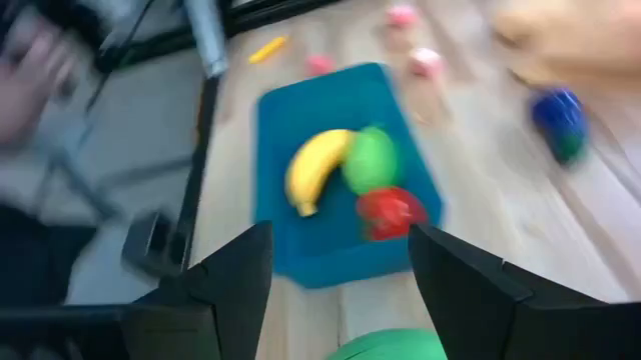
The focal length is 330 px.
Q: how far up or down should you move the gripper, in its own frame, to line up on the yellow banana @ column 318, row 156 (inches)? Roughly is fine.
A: 1 down
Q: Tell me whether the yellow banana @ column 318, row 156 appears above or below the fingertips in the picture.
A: above
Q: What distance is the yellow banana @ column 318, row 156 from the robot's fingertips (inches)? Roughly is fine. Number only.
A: 7
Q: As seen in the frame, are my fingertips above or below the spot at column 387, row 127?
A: below
